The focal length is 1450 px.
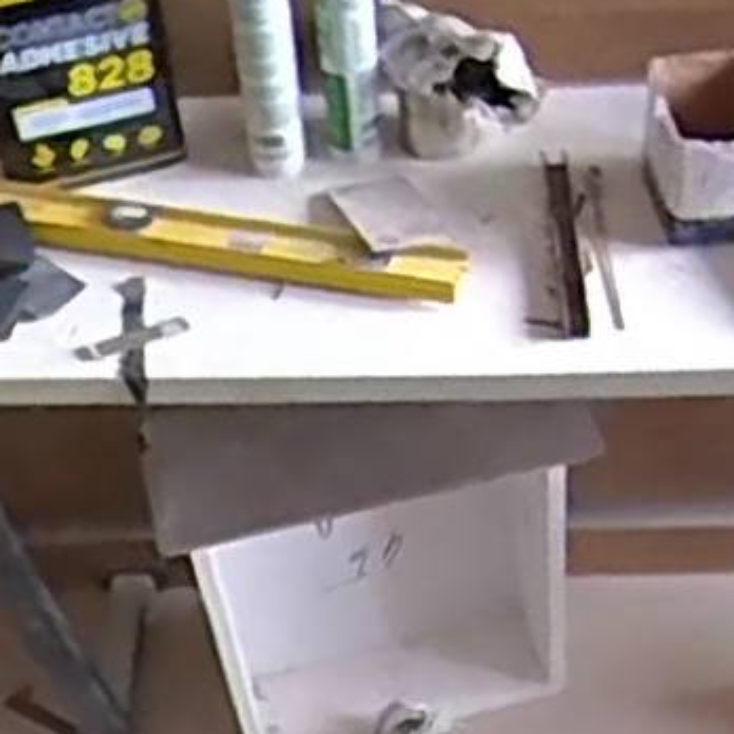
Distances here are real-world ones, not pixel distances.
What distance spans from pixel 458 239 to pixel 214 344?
0.239 meters

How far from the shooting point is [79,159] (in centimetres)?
142.1

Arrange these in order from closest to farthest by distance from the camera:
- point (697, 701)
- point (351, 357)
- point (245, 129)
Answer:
point (351, 357), point (245, 129), point (697, 701)

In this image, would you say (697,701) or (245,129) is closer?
(245,129)

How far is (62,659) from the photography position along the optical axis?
68.37 inches

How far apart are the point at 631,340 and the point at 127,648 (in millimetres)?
1111

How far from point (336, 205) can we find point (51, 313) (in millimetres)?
284

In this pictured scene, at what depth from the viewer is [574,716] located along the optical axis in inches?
73.95

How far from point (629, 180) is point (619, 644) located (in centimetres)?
86.2

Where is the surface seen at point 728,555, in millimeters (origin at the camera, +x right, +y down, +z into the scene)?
(521, 269, 2044)

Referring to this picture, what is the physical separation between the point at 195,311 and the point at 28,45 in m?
0.279

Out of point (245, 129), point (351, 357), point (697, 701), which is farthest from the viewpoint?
point (697, 701)

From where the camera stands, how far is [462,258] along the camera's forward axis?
1290mm

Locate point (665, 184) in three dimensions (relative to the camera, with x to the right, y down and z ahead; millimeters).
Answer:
(263, -159, 1292)

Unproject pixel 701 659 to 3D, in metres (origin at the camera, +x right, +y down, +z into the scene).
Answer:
(0.487, 0.422, 2.049)

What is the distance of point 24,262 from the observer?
4.274 ft

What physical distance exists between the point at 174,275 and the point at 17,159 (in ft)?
0.700

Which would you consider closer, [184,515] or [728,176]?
[728,176]

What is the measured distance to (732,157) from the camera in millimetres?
1274

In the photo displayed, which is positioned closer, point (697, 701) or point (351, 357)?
point (351, 357)

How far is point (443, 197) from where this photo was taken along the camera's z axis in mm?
1335

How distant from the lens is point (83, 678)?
180.4 cm

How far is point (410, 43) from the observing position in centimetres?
139.3
